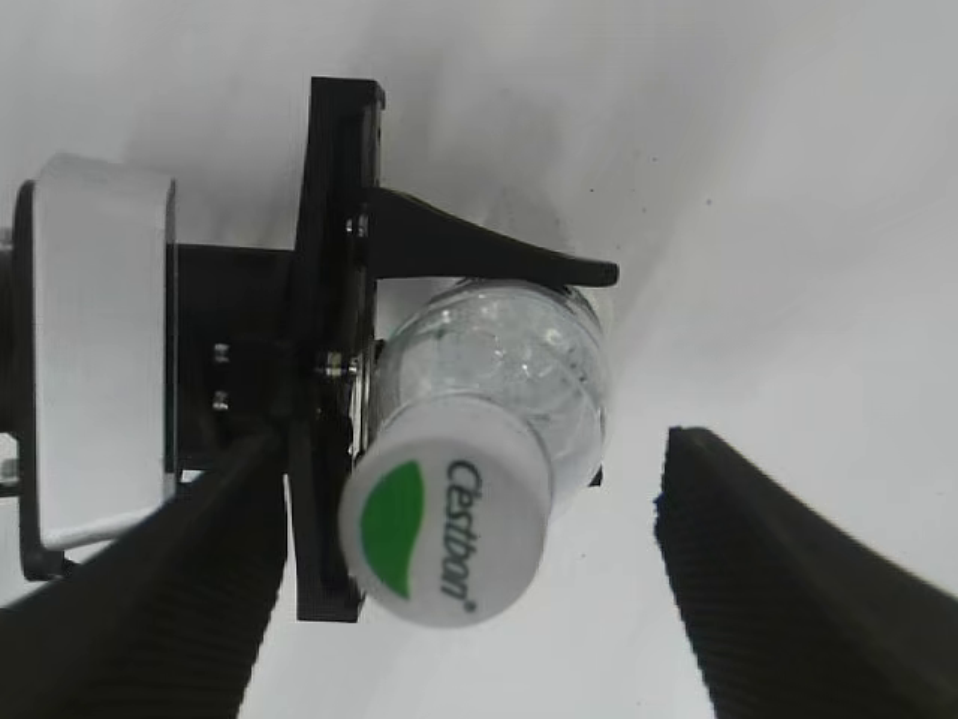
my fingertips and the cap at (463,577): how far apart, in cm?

1.8 cm

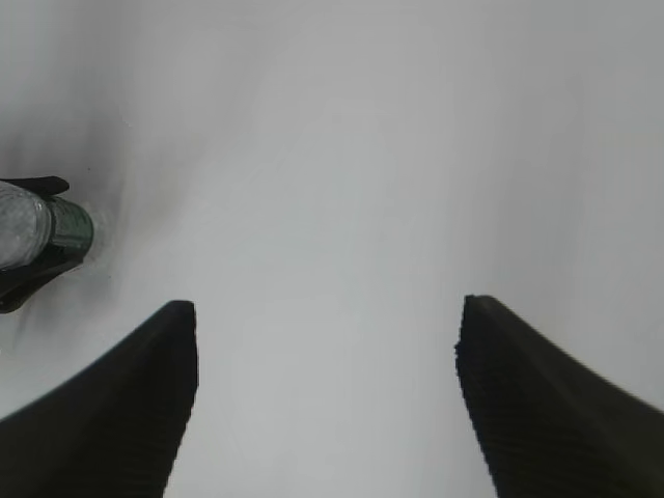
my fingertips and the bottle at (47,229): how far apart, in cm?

29.9 cm

